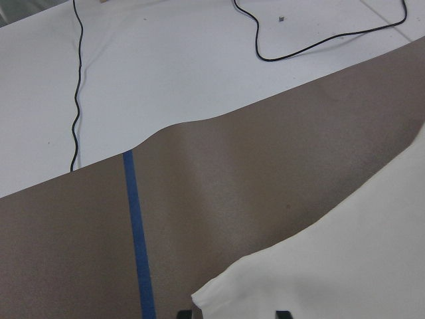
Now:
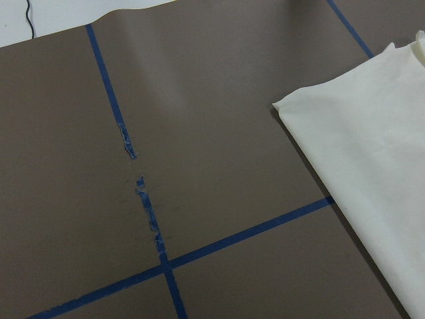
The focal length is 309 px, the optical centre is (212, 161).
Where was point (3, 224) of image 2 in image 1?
out of view
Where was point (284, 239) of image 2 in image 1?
out of view
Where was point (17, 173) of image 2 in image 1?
out of view
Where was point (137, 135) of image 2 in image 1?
out of view
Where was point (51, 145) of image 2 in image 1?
out of view
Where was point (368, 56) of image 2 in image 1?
out of view
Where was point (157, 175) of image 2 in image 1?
out of view
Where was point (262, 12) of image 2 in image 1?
[367, 113]
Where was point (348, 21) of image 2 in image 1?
out of view
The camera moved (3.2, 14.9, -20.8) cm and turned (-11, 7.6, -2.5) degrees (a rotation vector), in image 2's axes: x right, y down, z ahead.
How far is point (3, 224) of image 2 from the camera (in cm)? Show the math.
Match in image 1: out of view, so can't triangulate
Estimated depth ≈ 37.0 cm
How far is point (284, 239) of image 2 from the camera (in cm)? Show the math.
Match in image 1: out of view, so can't triangulate
Estimated depth ≈ 36.9 cm
